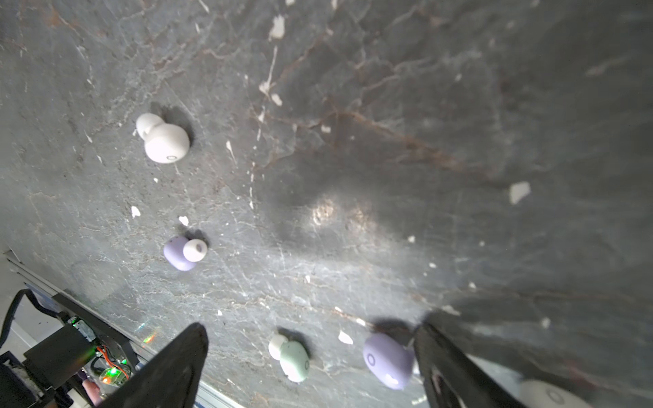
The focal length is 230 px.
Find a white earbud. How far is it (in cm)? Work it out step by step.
Position in the image: (166, 139)
Edge pixels: (136, 128), (186, 153)
Size in the image = sqrt((186 - 136)^2 + (153 - 128)^2) = 56 px
True size ≈ 2.6 cm
Depth = focal length * true size / size in the image = 230 * 2.6 / 56 = 10.7 cm
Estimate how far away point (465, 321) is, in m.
0.087
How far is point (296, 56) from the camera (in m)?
0.075
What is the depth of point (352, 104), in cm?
7.3
